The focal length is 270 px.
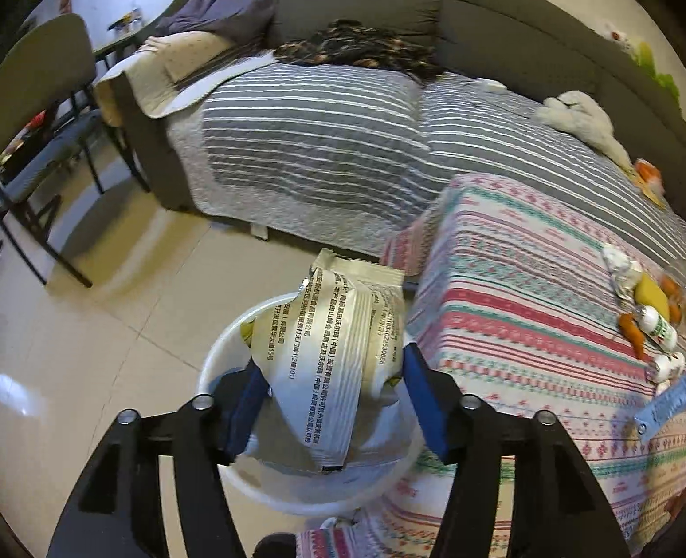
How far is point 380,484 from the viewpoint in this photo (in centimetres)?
15.0

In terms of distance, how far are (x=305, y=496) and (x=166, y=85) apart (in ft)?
2.565

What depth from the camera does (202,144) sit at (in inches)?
18.09

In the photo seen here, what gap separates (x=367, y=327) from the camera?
0.106 meters

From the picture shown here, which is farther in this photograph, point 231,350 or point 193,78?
point 193,78

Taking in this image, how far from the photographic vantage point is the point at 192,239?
2.250 feet

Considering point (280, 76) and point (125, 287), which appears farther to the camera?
point (125, 287)

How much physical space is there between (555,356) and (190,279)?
28.54 inches

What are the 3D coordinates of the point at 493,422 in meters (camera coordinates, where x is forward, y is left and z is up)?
(0.064, -0.045, -0.042)

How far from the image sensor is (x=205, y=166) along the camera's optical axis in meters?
0.508

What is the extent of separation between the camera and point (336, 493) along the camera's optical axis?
16.1 cm

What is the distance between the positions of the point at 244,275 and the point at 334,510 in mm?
561

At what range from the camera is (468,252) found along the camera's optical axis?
0.263 m

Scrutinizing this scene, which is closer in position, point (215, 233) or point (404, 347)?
point (404, 347)

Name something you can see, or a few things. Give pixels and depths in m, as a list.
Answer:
- crumpled wrapper [335,356]: 0.101 m
- white bin [233,347]: 0.228 m

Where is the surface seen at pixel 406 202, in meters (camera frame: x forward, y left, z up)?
(0.427, -0.104, 0.125)

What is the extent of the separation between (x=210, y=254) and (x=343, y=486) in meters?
0.636

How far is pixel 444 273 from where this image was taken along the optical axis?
0.275m
